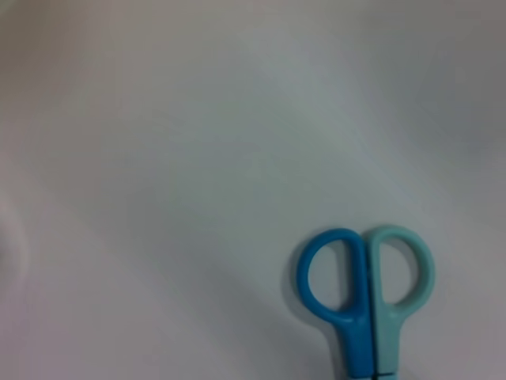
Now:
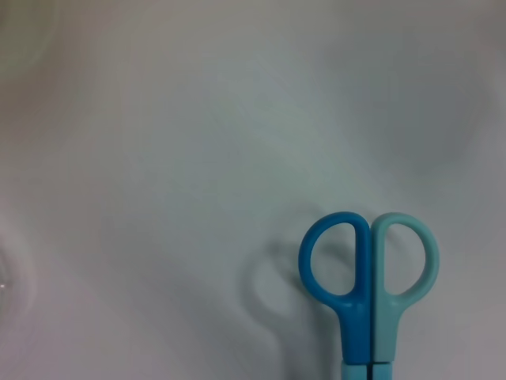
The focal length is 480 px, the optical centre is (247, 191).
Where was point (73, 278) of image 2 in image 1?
[66, 249]
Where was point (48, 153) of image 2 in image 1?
[36, 114]
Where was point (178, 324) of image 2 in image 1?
[179, 300]
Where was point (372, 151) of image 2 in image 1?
[396, 111]
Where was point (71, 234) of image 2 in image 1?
[63, 203]
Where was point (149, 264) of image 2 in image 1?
[147, 236]
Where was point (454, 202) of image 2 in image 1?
[487, 168]
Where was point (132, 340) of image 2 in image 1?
[130, 316]
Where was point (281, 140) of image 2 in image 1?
[293, 99]
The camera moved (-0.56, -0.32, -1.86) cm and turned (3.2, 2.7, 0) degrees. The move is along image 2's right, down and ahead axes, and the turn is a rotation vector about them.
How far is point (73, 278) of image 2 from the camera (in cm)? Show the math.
Match in image 1: (66, 249)
Lens distortion: small
Without the rotation = (66, 249) rotated by (-3.2, -2.7, 0) degrees = (38, 278)
Shift in x = 38 − 73 = -35 px
Pixels from centre = 38 − 247 = -209 px
Depth = (focal length × move right − pixels from centre × move ahead) ÷ shift = (480 × (-0.56) − (-209) × (-1.86)) ÷ (-35) = (-268.8 − 388.74) ÷ (-35) = -657.54 ÷ (-35) = 18.8 cm
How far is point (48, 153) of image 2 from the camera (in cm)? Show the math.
Match in image 1: (36, 114)
Lens distortion: small
Without the rotation = (36, 114) rotated by (-3.2, -2.7, 0) degrees = (10, 140)
Shift in x = 10 − 48 = -38 px
Pixels from centre = 10 − 247 = -237 px
Depth = (focal length × move right − pixels from centre × move ahead) ÷ shift = (480 × (-0.56) − (-237) × (-1.86)) ÷ (-38) = (-268.8 − 440.82) ÷ (-38) = -709.62 ÷ (-38) = 18.7 cm
